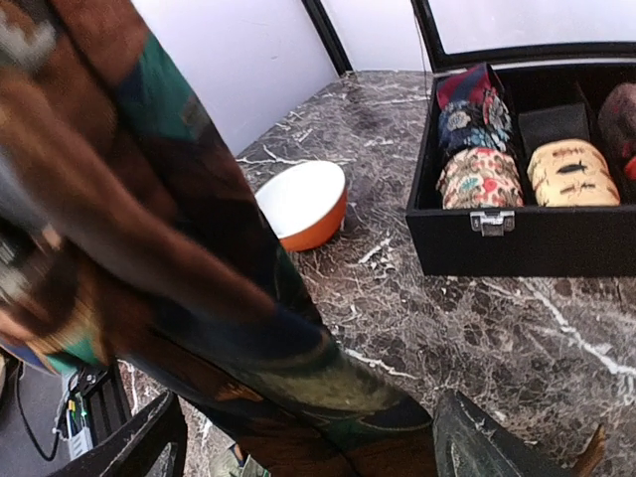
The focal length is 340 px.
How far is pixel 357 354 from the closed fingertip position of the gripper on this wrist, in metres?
0.180

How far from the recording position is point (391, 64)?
654mm

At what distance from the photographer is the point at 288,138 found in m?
0.603

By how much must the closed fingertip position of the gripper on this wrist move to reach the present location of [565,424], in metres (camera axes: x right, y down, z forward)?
(0.165, 0.068, 0.059)

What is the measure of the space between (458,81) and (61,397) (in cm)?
67.9

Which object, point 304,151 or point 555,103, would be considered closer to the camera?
point 555,103

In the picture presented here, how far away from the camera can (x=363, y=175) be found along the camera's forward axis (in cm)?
42.4

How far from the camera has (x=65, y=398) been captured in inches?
14.82

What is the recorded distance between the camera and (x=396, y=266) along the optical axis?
0.307 metres

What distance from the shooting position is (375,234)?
0.347 meters

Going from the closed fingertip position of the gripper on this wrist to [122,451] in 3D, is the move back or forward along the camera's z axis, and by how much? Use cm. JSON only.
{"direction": "back", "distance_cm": 3.5}

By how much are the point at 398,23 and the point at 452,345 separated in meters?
0.588

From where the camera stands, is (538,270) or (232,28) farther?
(232,28)

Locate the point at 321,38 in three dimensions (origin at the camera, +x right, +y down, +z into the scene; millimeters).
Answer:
(30, -484, 724)

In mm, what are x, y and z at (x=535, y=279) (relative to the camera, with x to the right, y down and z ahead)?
(182, 33, 231)

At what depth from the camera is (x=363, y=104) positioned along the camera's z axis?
1.871ft

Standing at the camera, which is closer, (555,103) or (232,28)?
(555,103)

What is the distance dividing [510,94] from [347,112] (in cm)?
30.5

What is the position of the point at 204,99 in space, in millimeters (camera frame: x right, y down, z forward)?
(-211, -279, 624)

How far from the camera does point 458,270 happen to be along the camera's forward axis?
0.263 m

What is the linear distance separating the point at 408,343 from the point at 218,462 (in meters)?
0.191

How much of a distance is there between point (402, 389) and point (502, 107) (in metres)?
0.263

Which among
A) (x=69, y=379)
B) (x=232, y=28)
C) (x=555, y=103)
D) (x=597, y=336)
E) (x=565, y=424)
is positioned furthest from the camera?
(x=232, y=28)

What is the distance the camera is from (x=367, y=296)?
0.300m

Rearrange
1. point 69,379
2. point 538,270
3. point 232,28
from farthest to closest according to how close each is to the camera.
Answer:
1. point 232,28
2. point 69,379
3. point 538,270

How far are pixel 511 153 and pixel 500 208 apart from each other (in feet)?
0.277

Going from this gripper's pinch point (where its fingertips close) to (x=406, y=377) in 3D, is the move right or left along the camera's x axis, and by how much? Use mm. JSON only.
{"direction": "right", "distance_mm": 73}
